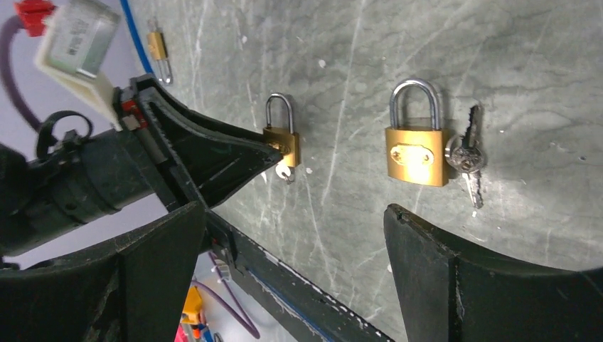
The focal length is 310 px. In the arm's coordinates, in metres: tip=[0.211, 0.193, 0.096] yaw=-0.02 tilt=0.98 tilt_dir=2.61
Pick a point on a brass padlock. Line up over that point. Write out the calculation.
Brass padlock: pixel (417, 167)
Where the gripper would land: (391, 168)
Gap right in the picture: about 0.017 m
Gap up in the picture: about 0.007 m
Picture right, in the arm's axes = (cos(yaw), sin(yaw)) = (cos(-0.02), sin(-0.02)) = (1.000, -0.020)
Picture up, in the arm's axes = (-sin(yaw), cos(yaw)) = (0.020, 1.000)
Move = gap right * picture right + gap up * picture up = 0.017 * (1.000, -0.020) + 0.007 * (0.020, 1.000) = (0.017, 0.007) m
Target = tip + move = (0.211, 0.193) + (0.017, 0.007) = (0.228, 0.200) m
Length of the move = sqrt(0.017^2 + 0.007^2) = 0.018 m
Lined up before the move (within 0.02 m)? 0.018 < 0.02, so yes
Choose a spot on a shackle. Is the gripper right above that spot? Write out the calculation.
Shackle: pixel (411, 82)
Where the gripper would land: (391, 168)
Gap right in the picture: about 0.004 m
Gap up in the picture: about 0.052 m
Picture right, in the arm's axes = (cos(yaw), sin(yaw)) = (cos(-0.02), sin(-0.02)) = (1.000, -0.020)
Picture up, in the arm's axes = (-sin(yaw), cos(yaw)) = (0.020, 1.000)
Move = gap right * picture right + gap up * picture up = 0.004 * (1.000, -0.020) + 0.052 * (0.020, 1.000) = (0.005, 0.052) m
Target = tip + move = (0.211, 0.193) + (0.005, 0.052) = (0.216, 0.245) m
Length of the move = sqrt(0.005^2 + 0.052^2) = 0.052 m
Lined up (within 0.02 m)? 0.052 >= 0.02, so no
